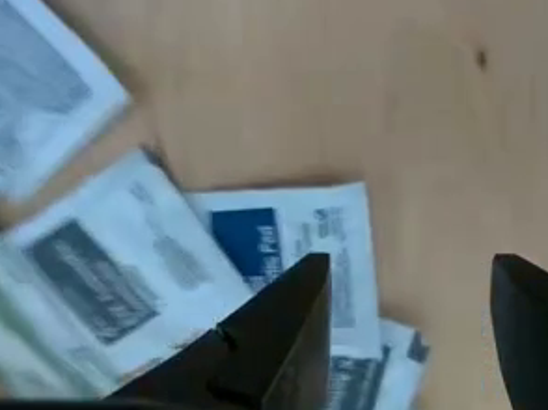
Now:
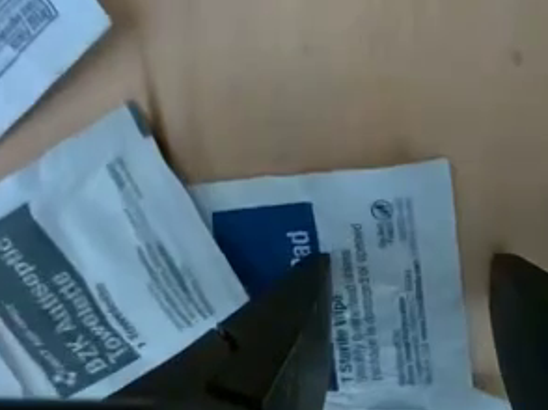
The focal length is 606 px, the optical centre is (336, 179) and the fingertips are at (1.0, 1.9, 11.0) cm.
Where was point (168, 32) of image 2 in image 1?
[165, 97]
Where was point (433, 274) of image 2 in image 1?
[356, 256]
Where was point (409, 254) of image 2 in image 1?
[339, 243]
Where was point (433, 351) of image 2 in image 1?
[355, 305]
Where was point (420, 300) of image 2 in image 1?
[347, 273]
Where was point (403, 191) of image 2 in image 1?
[336, 202]
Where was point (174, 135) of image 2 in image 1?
[174, 162]
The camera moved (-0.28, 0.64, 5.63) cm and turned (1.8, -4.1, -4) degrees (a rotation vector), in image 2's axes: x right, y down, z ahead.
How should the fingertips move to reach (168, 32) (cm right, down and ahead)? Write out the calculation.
In image 1: (165, 97)
Lens distortion: small
Corrected for the turn = (165, 97) rotated by (-1.8, 4.1, 4) degrees = (217, 108)
Shift in y = 108 - 32 = 76 px
Pixels from centre = 108 - 179 = -71 px
Depth = (focal length * move down - pixels from centre * move ahead) / shift = (606 * 0.64 - (-71) * 5.63) / 76 = (387.84 - (-399.73)) / 76 = 787.57 / 76 = 10.4 cm
Right of the camera = (x - centre x) * depth / focal length = (168 - 336) * 10.4 / 606 = -2.9 cm
Down from the camera = (y - centre y) * depth / focal length = (32 - 179) * 10.4 / 606 = -2.5 cm
From the fingertips = (right, down, depth) - fingertips = (-2.9, -2.5, 10.4) - (1.0, 1.9, 11.0) = (-3.9, -4.4, -0.6) cm
Between the fingers? no
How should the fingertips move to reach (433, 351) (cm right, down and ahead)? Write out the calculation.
In image 1: (355, 305)
Lens distortion: small
Corrected for the turn = (355, 305) rotated by (-1.8, 4.1, 4) degrees = (389, 328)
Shift in x = 389 - 433 = -44 px
Pixels from centre = 389 - 336 = 53 px
Depth = (focal length * move right - pixels from centre * move ahead) / shift = (606 * (-0.28) - 53 * 5.63) / (-44) = (-169.68 - 298.39) / (-44) = -468.07 / (-44) = 10.6 cm
Right of the camera = (x - centre x) * depth / focal length = (433 - 336) * 10.6 / 606 = 1.7 cm
Down from the camera = (y - centre y) * depth / focal length = (351 - 179) * 10.6 / 606 = 3.0 cm
From the fingertips = (right, down, depth) - fingertips = (1.7, 3.0, 10.6) - (1.0, 1.9, 11.0) = (0.7, 1.1, -0.4) cm
Between the fingers? yes
